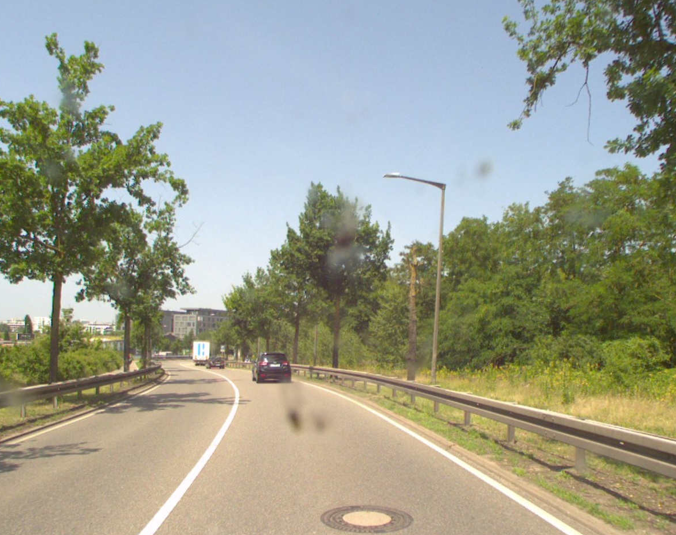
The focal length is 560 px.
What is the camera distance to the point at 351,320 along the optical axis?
68444mm

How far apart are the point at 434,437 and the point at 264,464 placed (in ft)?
11.3

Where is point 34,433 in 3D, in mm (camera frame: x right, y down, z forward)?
(-6078, 3259, 10471)

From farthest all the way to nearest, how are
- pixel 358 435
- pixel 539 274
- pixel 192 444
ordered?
pixel 539 274, pixel 358 435, pixel 192 444

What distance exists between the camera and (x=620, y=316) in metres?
30.8

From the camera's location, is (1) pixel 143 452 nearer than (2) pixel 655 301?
Yes

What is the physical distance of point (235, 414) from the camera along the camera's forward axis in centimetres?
1369

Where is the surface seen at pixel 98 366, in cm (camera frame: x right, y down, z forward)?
(-1635, 665, 3649)

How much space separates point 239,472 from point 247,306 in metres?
47.1

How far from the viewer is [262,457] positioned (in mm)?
7924

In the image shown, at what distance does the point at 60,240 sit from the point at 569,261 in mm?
26547

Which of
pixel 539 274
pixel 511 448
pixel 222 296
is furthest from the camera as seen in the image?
pixel 222 296

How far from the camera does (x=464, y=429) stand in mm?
10100

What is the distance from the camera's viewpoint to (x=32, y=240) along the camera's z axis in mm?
14915

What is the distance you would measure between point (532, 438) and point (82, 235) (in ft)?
41.5

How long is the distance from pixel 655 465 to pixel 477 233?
3657cm

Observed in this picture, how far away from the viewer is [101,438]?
9.74 meters

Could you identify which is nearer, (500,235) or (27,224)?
(27,224)

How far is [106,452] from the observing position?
839 cm

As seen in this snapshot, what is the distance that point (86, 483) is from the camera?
634 cm

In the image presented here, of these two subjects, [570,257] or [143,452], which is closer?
[143,452]

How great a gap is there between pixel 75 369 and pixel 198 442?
75.8ft

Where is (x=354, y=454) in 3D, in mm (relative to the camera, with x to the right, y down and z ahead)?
(252, 2777, 8091)
